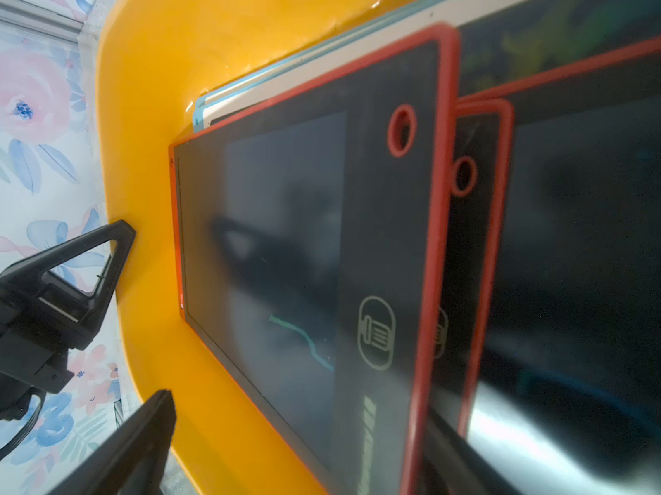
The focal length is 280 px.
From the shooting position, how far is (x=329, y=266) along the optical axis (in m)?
0.108

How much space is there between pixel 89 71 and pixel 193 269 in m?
0.556

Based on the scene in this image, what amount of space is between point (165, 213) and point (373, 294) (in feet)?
0.656

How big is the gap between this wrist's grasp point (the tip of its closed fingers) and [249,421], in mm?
116

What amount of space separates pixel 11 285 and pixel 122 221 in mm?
78

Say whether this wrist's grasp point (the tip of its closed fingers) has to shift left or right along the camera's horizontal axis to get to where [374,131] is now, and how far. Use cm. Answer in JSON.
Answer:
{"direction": "right", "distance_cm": 2.6}

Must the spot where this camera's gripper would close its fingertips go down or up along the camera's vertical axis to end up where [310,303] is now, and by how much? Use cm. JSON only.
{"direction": "up", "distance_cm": 2.9}

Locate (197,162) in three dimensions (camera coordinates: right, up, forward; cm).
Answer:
(-8.9, 5.2, 17.3)

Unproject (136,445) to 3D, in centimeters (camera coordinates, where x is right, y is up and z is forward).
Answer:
(-4.7, -4.5, 6.1)

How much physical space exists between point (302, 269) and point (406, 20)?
0.101 meters

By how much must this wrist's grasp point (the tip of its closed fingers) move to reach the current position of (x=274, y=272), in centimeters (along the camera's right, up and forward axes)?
(-1.3, 4.0, 3.6)

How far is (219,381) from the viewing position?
0.679 feet

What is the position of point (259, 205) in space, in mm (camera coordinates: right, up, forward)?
(-35, 19, 131)

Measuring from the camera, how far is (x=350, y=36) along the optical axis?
130 mm

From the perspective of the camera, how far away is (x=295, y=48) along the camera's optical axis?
15.1 cm

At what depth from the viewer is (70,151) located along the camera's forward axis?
0.494 meters

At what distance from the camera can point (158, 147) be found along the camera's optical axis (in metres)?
0.200

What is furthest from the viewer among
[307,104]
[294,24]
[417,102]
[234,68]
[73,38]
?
[73,38]

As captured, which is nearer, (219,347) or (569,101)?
(569,101)

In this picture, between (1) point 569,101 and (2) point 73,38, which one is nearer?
(1) point 569,101

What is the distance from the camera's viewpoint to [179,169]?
197mm

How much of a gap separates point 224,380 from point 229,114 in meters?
0.181

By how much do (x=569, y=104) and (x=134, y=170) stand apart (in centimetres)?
23.9

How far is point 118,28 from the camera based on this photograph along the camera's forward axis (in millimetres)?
135

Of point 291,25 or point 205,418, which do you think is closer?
point 291,25

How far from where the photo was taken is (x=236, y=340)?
0.555 ft

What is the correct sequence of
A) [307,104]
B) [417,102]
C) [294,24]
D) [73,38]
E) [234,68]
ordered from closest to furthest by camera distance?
[417,102]
[307,104]
[294,24]
[234,68]
[73,38]
